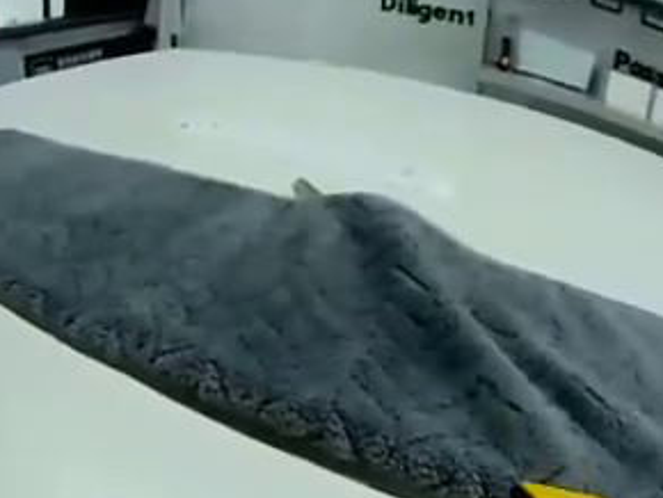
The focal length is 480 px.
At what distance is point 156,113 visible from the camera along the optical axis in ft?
1.712

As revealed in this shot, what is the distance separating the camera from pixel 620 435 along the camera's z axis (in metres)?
0.167

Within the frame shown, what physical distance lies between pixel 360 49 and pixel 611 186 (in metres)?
2.218

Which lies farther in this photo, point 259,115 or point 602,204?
point 259,115

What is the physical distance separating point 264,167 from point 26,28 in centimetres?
252.5

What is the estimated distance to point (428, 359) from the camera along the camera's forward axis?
19.3 cm

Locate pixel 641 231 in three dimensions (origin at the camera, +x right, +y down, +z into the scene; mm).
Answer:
(313, -20, 411)

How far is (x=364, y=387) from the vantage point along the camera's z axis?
177 millimetres

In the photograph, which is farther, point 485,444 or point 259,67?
point 259,67

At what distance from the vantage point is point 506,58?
203.1 centimetres

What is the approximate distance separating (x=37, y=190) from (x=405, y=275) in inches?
10.06

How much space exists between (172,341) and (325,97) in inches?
22.30

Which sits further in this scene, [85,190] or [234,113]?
[234,113]

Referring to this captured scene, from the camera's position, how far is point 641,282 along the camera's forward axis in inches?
12.46

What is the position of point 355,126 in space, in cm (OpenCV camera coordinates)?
(3.1, -14.0, 54.7)

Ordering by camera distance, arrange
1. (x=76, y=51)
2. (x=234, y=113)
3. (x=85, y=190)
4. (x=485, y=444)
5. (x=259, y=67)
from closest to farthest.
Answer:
(x=485, y=444)
(x=85, y=190)
(x=234, y=113)
(x=259, y=67)
(x=76, y=51)

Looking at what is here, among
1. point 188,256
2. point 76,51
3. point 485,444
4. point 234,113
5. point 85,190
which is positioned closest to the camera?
point 485,444

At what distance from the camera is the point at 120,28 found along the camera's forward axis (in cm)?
225.2

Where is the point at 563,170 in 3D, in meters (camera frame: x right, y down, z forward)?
(0.290, -0.096, 0.543)

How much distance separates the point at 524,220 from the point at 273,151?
0.228 meters

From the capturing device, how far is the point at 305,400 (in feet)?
0.551

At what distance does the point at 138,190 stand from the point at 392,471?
247mm

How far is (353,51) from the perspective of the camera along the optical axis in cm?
250.9
